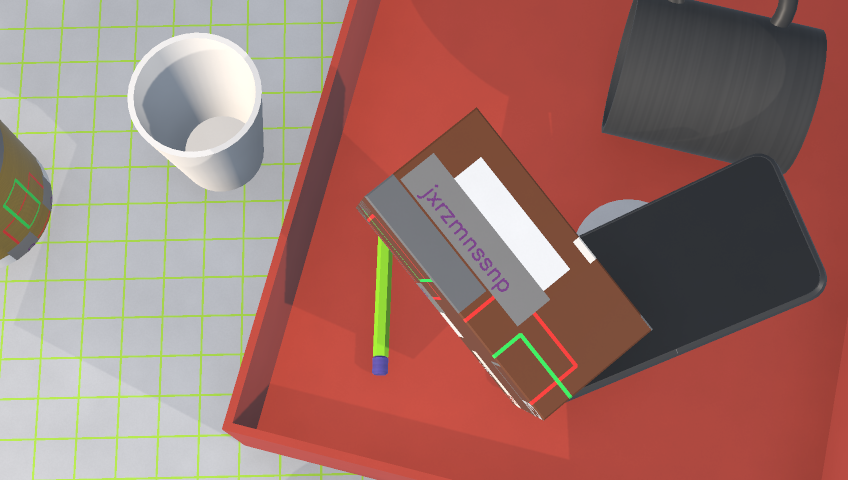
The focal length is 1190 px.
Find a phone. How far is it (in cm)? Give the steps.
Location: (708, 261)
Edge pixels: (642, 206), (700, 346)
Size in the image = √((700 - 642)² + (346 - 206)²) = 152 px
True size ≈ 7.8 cm
Depth = focal length × true size / size in the image = 1190 × 7.8 / 152 = 61.1 cm
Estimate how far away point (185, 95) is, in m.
0.640
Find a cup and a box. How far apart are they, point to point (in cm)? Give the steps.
Cup: pixel (201, 108), depth ≈ 65.9 cm
Box: pixel (503, 266), depth ≈ 52.3 cm
Offset in the image plane ≈ 17.9 cm
Depth offset = 65.9 - 52.3 = 13.6 cm
Distance = √(offset in the image plane² + depth offset²) = √(17.9² + 13.6²) = 22.5 cm
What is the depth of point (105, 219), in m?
0.660
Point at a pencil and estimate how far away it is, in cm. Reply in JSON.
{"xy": [382, 310], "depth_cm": 63.6}
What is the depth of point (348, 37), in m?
0.614
